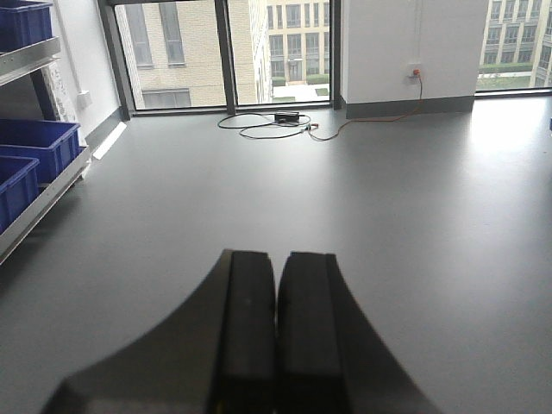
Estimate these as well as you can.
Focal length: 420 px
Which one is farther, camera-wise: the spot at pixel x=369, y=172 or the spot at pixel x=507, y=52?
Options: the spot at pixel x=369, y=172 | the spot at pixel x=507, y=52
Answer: the spot at pixel x=507, y=52
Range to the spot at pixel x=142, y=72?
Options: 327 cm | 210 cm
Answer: 327 cm
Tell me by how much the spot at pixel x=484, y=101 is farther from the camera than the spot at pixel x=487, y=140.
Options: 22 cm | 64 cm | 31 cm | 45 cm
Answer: 64 cm
